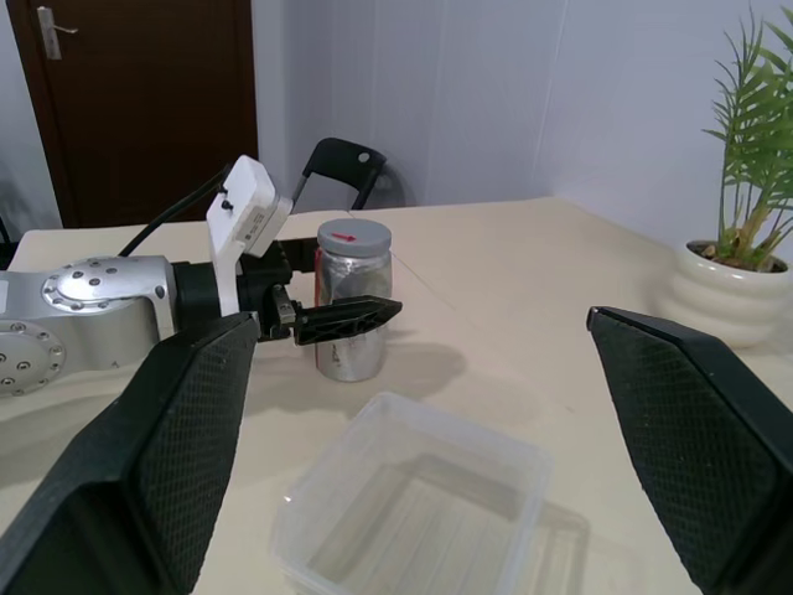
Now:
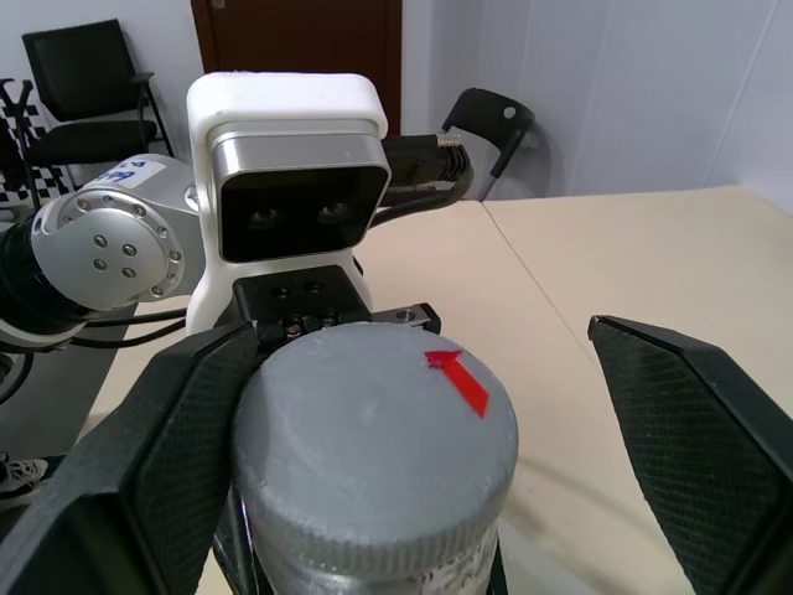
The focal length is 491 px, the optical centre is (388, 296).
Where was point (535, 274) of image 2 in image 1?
[396, 262]
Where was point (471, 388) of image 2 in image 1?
moved
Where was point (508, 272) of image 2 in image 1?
hidden
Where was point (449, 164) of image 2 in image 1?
moved
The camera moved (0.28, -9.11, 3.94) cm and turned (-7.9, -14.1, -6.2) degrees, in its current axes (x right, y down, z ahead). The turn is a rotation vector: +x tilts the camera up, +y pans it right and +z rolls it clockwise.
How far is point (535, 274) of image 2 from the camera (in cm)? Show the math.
In image 1: (396, 262)
Lens distortion: small
Corrected for the turn = (396, 262) rotated by (7.9, 14.1, 6.2) degrees = (529, 198)
Shift in y = 198 - 274 = -76 px
Pixels from centre = 198 - 296 = -98 px
Depth = (focal length * move down - pixels from centre * move ahead) / shift = (491 * (-9.11) - (-98) * 3.94) / (-76) = (-4473.01 - (-386.12)) / (-76) = -4086.89 / (-76) = 53.8 cm
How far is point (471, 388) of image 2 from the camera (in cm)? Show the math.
In image 1: it moved, so can't triangulate
Depth ≈ 8.3 cm
